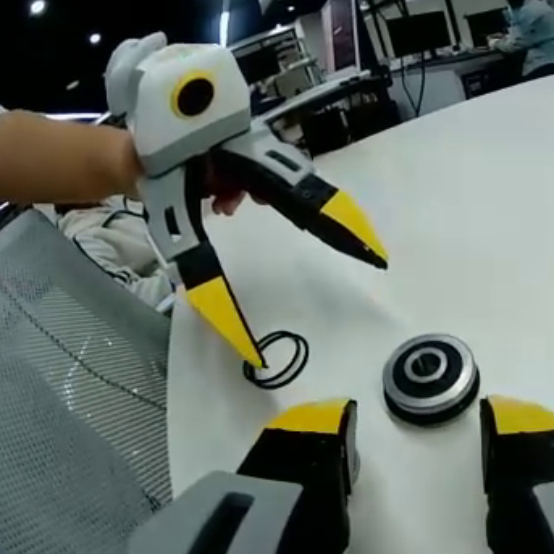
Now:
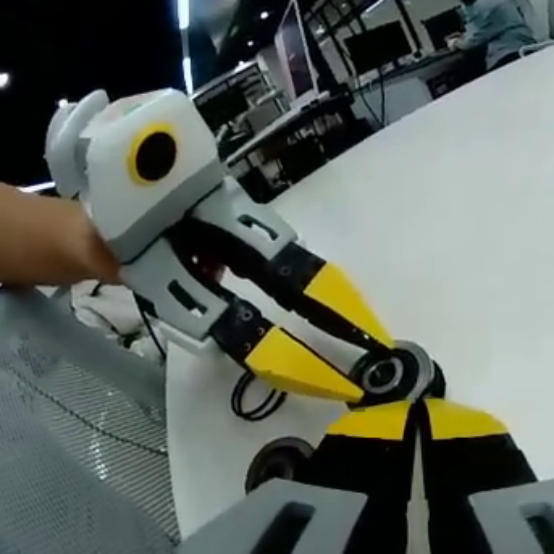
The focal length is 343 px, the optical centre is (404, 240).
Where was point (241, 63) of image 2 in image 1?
[278, 26]
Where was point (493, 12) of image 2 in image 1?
[538, 20]
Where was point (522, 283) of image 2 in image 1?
[550, 294]
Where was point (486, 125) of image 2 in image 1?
[524, 133]
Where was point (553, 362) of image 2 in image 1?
out of view
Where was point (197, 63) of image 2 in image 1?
[236, 19]
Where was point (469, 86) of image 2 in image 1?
[507, 90]
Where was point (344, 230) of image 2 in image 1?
[374, 211]
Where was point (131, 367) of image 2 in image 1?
[135, 314]
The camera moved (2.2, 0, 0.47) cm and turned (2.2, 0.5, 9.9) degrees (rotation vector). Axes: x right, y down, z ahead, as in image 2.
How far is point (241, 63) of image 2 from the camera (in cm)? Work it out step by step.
Same point in image 1: (278, 26)
Lens distortion: too large to triangulate
Depth ≈ 401.1 cm
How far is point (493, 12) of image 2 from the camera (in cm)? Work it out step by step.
Same point in image 1: (538, 20)
Lens distortion: too large to triangulate
Depth ≈ 163.8 cm
